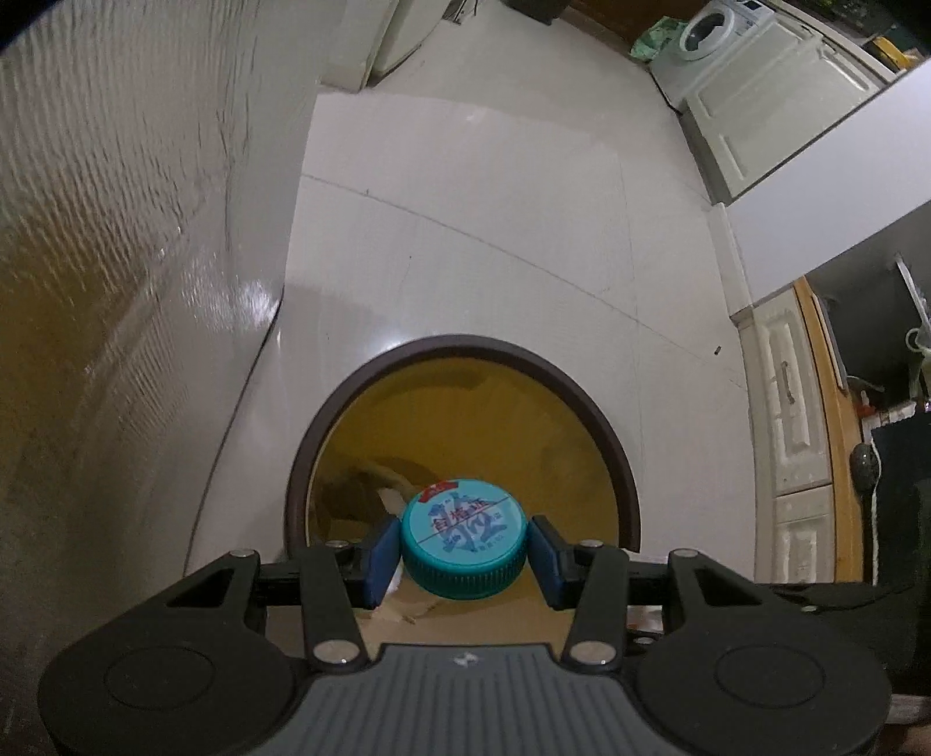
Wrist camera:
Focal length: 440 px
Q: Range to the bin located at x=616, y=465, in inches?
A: Roughly 12.5 inches from the viewpoint.
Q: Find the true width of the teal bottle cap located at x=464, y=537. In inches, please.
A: Close to 1.6 inches.
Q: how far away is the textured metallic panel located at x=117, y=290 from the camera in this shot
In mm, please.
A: I'd say 106 millimeters.
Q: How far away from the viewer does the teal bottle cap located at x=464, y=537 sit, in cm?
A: Its depth is about 13.4 centimeters.
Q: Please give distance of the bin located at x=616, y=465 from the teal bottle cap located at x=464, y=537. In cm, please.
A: Approximately 21.8 centimeters.
